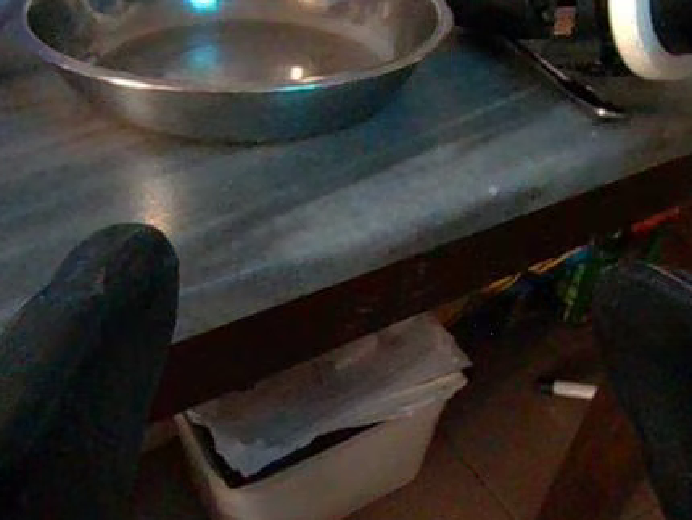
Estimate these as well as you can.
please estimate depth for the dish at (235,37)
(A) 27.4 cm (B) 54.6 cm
(A) 27.4 cm

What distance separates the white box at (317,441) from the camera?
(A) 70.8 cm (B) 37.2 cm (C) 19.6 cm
(A) 70.8 cm

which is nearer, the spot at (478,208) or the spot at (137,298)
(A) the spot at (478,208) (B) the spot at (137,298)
(B) the spot at (137,298)

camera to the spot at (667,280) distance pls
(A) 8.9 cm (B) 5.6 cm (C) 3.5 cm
(A) 8.9 cm

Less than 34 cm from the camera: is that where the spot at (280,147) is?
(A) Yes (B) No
(A) Yes

